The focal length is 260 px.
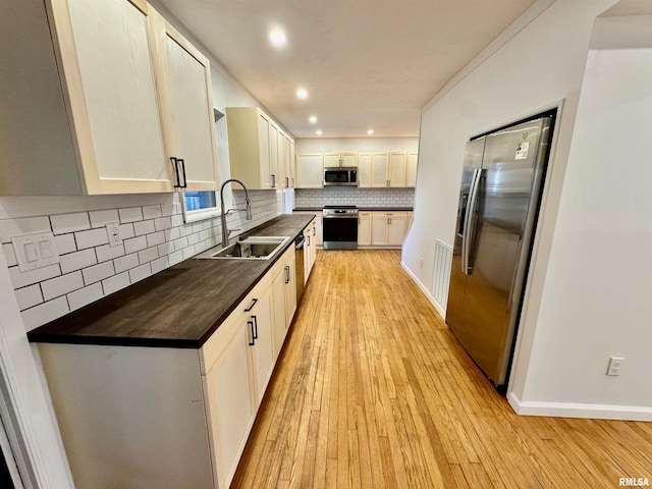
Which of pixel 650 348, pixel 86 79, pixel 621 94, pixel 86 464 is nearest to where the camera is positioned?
pixel 86 79

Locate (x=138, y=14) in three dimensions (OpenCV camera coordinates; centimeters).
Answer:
(-80, -98, 110)

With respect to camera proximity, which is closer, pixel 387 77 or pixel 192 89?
pixel 192 89

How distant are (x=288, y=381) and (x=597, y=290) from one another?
6.75 feet

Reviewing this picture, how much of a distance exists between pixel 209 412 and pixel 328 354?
4.68 feet

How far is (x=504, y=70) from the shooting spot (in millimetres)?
1918

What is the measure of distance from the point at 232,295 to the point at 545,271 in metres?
1.75

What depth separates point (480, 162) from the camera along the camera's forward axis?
205 cm

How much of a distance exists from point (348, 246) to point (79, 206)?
16.9ft

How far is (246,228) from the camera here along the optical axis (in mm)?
3084

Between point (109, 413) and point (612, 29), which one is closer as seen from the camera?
point (109, 413)

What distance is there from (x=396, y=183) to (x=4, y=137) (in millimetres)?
5874

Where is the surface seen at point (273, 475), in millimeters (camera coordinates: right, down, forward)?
(-269, 1185, 1327)

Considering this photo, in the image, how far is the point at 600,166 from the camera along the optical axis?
136 cm

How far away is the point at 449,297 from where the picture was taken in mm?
2582

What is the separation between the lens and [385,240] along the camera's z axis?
6.02m

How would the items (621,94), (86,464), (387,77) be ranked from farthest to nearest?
(387,77) → (621,94) → (86,464)

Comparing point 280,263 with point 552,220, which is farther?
point 280,263

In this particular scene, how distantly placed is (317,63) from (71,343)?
8.60 ft

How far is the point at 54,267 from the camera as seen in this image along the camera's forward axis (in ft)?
3.38

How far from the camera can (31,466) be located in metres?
0.96

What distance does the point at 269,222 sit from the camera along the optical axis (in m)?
3.93

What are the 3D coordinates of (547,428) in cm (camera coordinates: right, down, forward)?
(136, 113, 159)
